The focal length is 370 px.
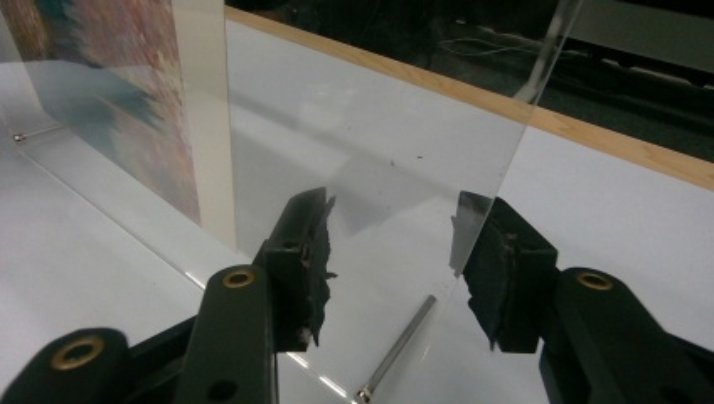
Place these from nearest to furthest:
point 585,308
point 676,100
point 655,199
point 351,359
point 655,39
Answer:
point 585,308, point 351,359, point 655,199, point 655,39, point 676,100

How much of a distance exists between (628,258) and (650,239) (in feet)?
0.085

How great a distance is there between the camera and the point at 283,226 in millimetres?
82

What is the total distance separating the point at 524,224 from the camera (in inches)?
3.20

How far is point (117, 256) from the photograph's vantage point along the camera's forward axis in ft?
0.711

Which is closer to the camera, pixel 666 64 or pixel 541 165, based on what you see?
pixel 541 165

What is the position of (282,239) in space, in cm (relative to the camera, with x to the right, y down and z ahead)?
(-1.6, 0.8, 7.7)

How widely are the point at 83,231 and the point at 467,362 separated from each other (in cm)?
24.0

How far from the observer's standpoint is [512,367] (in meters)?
0.178

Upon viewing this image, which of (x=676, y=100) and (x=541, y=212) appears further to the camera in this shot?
(x=676, y=100)

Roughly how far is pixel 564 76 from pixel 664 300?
5.710ft

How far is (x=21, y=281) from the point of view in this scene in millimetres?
204

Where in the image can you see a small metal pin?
(396,350)

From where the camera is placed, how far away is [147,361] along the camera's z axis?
0.206 ft

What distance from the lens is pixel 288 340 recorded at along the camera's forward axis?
7.8cm

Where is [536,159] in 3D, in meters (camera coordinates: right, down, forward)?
(0.142, -0.034, 0.288)

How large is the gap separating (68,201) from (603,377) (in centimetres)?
30.3

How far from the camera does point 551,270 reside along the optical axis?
73 mm
